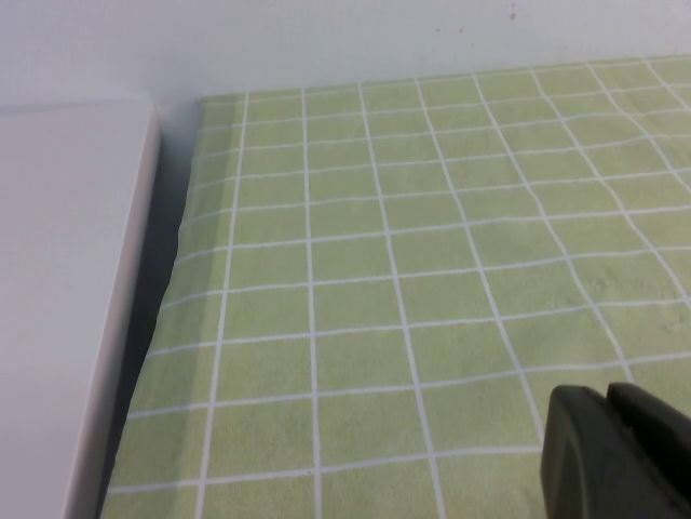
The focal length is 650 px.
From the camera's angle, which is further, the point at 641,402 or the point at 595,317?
the point at 595,317

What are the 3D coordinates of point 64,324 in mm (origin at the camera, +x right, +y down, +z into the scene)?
(-159, 33, 377)

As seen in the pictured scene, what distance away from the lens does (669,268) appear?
0.383m

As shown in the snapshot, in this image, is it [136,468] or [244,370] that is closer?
[136,468]

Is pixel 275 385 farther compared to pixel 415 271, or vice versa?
pixel 415 271

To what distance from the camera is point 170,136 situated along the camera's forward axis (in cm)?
63.4

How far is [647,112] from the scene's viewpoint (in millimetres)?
534

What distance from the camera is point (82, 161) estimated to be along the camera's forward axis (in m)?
0.525

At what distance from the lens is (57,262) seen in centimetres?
42.3

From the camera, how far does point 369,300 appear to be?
37.7 centimetres

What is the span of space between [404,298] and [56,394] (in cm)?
19.2

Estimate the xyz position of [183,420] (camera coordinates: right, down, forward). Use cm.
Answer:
(-7.7, 7.4, 31.8)

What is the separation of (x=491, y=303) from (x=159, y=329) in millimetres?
189

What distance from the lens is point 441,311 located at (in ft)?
1.201

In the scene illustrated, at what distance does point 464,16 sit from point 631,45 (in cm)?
16.5

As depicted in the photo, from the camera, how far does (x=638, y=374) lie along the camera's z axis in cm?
32.3

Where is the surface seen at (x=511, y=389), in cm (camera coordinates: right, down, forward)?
(8.3, 6.0, 32.0)

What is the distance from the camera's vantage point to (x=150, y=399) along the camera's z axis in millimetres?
329

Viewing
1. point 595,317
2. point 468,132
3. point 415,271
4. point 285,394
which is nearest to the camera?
point 285,394

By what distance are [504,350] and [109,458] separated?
0.696ft

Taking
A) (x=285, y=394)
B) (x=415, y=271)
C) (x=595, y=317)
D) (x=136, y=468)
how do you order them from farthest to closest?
(x=415, y=271)
(x=595, y=317)
(x=285, y=394)
(x=136, y=468)

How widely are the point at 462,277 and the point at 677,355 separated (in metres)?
0.119

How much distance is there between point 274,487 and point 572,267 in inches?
8.57
